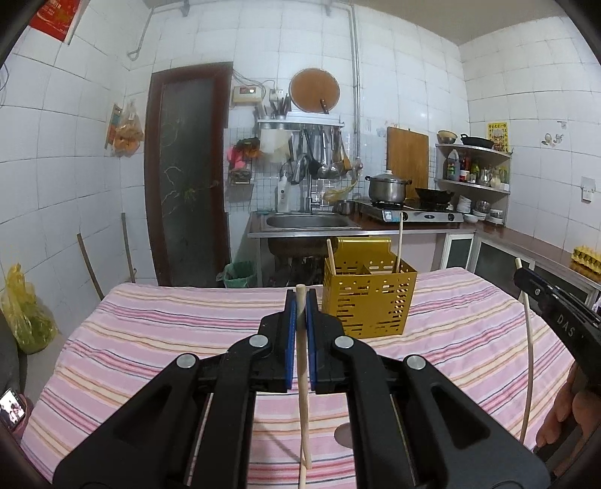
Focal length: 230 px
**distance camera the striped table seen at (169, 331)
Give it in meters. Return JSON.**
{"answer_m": 0.35}

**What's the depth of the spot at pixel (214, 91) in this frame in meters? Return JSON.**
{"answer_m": 1.32}

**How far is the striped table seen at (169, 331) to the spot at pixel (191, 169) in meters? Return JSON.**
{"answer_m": 1.41}

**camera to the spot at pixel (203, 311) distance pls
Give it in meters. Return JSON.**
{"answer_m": 0.43}

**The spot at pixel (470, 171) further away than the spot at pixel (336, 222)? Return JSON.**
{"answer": true}

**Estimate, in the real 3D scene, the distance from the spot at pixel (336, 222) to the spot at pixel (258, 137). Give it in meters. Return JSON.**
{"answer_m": 0.76}

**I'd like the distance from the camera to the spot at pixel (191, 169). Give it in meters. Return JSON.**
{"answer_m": 1.47}

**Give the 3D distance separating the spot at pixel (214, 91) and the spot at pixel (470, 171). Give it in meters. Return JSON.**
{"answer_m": 2.17}

